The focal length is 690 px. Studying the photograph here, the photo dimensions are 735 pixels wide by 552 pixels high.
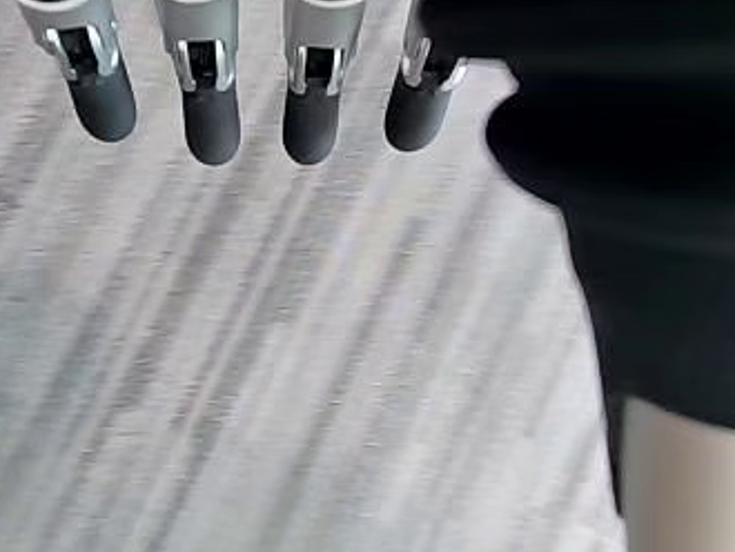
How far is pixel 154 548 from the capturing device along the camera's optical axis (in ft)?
1.615

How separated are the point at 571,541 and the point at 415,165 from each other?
0.500m

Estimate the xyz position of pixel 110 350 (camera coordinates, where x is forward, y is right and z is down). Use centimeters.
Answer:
(45.0, -17.3, 5.1)

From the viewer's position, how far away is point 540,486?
77.6 centimetres

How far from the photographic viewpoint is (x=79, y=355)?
1.436 ft

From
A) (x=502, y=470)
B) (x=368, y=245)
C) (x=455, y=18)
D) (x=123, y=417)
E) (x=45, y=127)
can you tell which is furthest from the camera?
(x=502, y=470)

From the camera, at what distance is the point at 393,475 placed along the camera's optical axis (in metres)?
0.629

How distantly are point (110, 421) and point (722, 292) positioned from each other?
45.6 centimetres

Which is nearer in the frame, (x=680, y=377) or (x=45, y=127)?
(x=680, y=377)

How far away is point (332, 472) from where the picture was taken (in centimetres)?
58.5

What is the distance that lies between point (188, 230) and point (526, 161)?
0.426 m

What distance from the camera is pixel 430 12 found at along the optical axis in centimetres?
6.8

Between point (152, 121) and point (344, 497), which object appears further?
point (344, 497)

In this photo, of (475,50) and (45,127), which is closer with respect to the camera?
(475,50)

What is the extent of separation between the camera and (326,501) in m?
0.587

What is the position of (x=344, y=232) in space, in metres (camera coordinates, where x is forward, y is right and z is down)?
(0.556, -0.018, -0.035)

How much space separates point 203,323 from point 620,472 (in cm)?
43.2

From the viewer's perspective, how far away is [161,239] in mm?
462

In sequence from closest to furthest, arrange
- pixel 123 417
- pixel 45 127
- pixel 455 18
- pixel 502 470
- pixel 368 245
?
pixel 455 18 < pixel 45 127 < pixel 123 417 < pixel 368 245 < pixel 502 470

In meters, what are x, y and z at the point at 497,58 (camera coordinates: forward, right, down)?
(0.067, 0.012, -0.020)

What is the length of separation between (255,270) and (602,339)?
17.57 inches

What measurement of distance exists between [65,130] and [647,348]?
41.8 centimetres

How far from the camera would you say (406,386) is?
621 mm
